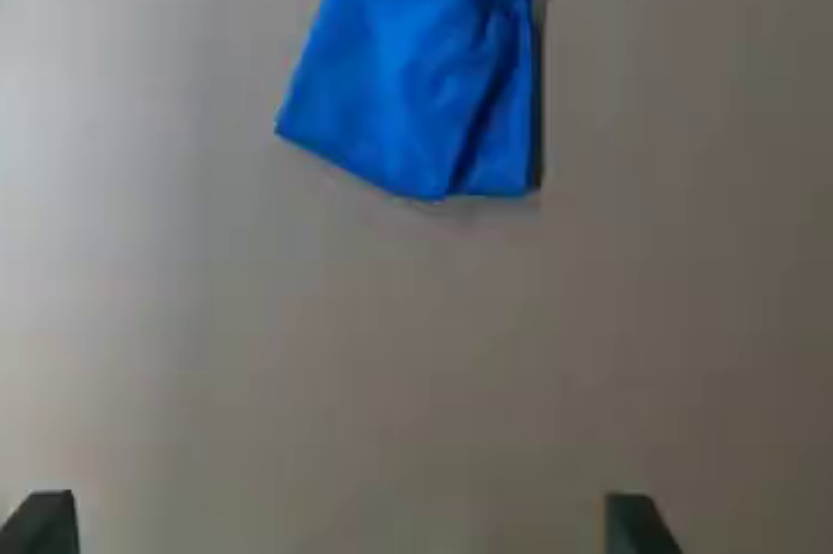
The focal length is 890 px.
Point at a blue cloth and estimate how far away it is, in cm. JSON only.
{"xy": [419, 70], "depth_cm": 54.7}
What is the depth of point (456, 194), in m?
0.58
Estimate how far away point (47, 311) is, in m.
0.62
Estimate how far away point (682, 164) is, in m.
0.58
